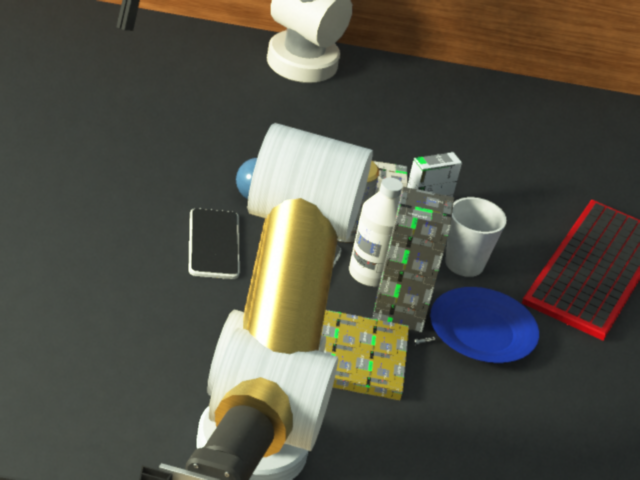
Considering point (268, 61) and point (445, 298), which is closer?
point (445, 298)

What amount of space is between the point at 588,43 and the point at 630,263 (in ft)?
1.729

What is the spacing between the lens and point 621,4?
259.4 cm

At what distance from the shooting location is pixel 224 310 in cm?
208.2

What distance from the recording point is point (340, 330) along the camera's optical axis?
2.063m

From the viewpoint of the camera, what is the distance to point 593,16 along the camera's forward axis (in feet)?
8.572

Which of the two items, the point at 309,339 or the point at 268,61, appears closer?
the point at 309,339

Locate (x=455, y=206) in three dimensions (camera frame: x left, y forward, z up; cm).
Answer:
(-20.0, 220.5, 5.0)

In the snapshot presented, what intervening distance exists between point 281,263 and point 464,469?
450 mm

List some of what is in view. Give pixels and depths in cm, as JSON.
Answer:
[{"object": "box", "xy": [413, 257], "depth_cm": 203.3}, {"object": "phone", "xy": [214, 243], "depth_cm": 217.9}]

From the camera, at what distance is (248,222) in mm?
2243

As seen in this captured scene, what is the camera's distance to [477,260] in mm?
2200

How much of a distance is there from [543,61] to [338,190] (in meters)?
1.128

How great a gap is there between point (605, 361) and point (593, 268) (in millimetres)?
191

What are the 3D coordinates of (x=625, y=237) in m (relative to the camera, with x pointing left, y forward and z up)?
(-0.478, 2.336, 0.004)

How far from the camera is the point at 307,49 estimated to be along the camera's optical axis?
2.548 m

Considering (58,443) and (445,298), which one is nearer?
(58,443)

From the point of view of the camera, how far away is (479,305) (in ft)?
7.107
